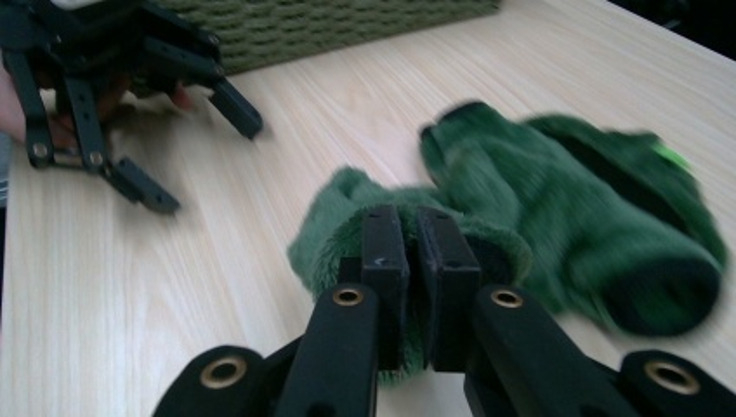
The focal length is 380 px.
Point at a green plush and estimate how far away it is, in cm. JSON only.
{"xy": [573, 185], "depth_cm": 18.5}
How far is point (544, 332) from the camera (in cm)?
6.3
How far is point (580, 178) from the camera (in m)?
0.187
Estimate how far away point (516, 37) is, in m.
0.379
